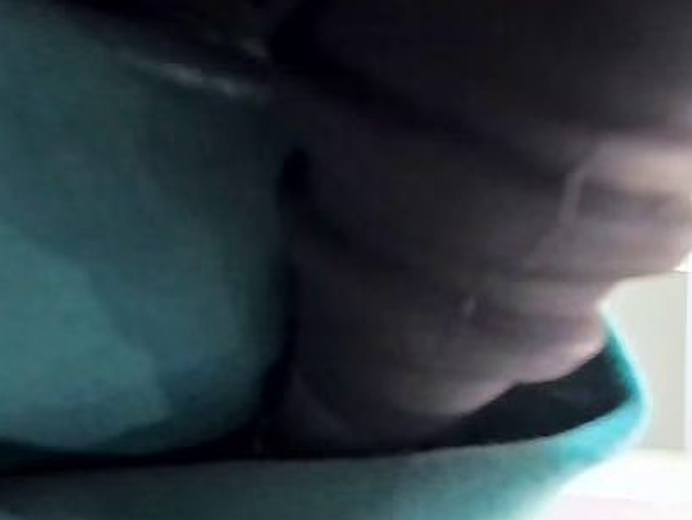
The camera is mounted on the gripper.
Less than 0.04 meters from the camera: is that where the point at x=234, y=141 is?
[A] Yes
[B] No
[B] No
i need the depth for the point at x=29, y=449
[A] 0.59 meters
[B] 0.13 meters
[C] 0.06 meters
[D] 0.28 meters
[C] 0.06 meters
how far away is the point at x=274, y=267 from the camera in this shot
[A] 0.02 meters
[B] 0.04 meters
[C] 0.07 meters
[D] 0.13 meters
[C] 0.07 meters
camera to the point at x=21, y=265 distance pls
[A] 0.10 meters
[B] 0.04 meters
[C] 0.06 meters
[C] 0.06 meters
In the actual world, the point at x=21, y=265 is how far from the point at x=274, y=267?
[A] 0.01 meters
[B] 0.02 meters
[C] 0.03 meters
[C] 0.03 meters
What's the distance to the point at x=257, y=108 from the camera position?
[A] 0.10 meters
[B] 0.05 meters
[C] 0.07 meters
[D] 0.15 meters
[C] 0.07 meters
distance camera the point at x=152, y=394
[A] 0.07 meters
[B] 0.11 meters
[A] 0.07 meters
